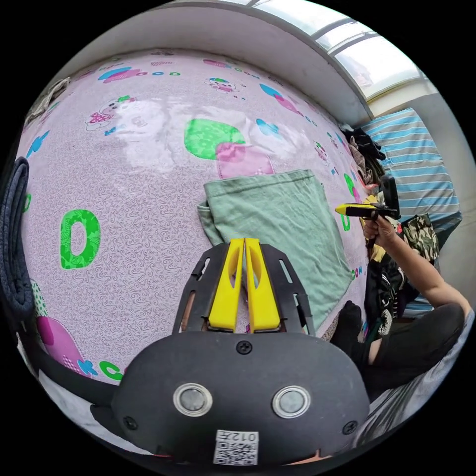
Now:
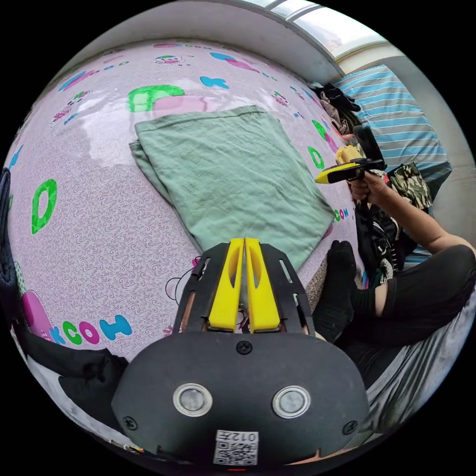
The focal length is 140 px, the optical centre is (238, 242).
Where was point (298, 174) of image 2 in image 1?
[333, 246]
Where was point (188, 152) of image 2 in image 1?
[255, 228]
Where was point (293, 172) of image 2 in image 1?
[329, 246]
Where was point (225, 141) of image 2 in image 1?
[284, 216]
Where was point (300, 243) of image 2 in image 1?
[323, 308]
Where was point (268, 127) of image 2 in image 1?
[315, 195]
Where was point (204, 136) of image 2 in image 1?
[267, 209]
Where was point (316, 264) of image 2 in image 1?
[329, 321]
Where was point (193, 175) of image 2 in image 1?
hidden
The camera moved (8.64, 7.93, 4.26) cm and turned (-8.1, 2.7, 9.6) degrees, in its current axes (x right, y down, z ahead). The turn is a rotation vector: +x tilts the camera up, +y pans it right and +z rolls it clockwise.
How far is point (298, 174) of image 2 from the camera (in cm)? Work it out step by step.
Same point in image 1: (333, 246)
Lens distortion: too large to triangulate
Depth by eye ≈ 27.8 cm
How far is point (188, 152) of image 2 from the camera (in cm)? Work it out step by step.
Same point in image 1: (255, 228)
Lens distortion: too large to triangulate
Depth by eye ≈ 18.0 cm
